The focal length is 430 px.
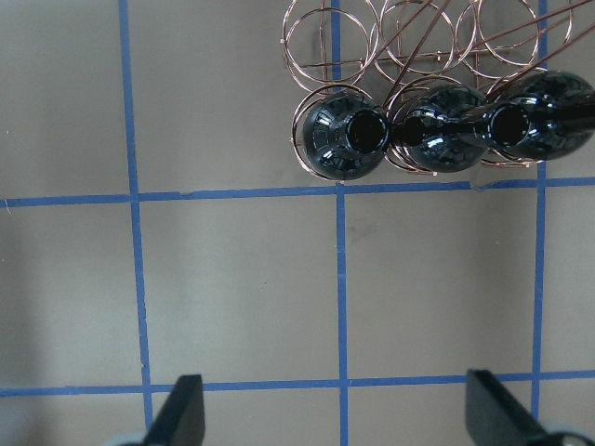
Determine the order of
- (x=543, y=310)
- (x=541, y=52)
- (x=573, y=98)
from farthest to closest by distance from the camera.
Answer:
1. (x=543, y=310)
2. (x=541, y=52)
3. (x=573, y=98)

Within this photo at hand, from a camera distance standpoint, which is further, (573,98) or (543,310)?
(543,310)

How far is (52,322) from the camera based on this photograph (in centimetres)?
52.6

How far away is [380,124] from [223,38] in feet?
1.027

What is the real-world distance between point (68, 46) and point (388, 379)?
54.7 cm

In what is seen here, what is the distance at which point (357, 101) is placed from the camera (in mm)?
340

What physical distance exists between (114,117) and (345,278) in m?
0.331

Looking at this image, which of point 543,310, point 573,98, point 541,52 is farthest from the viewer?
point 543,310

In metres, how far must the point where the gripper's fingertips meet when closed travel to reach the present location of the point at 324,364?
0.389

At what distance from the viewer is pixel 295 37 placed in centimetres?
49.0

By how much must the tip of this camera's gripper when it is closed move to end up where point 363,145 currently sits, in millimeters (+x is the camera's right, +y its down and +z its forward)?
(25, -104, 95)

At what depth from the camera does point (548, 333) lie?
0.524m

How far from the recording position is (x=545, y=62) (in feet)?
1.609

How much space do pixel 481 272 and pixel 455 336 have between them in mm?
85

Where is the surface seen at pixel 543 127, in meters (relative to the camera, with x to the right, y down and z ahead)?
(0.186, -0.072, 0.332)

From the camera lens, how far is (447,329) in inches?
20.64

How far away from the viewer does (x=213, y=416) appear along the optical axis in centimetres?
53.8

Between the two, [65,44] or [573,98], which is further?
[65,44]

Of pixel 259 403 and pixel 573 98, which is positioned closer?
pixel 573 98

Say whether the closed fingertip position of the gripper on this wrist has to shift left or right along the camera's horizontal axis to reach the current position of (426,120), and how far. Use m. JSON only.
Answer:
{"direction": "right", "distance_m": 0.087}

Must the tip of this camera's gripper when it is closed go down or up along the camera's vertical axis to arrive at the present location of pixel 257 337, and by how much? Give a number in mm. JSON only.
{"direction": "down", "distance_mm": 84}

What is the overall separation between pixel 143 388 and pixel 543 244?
0.519 meters

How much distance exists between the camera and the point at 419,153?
1.139ft

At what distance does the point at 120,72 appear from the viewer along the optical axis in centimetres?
49.4

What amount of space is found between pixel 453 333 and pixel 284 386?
21.8cm

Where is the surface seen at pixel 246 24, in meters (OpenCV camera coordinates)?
(-0.064, -0.222, 0.487)

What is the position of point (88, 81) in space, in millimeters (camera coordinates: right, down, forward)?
(-247, -161, 495)
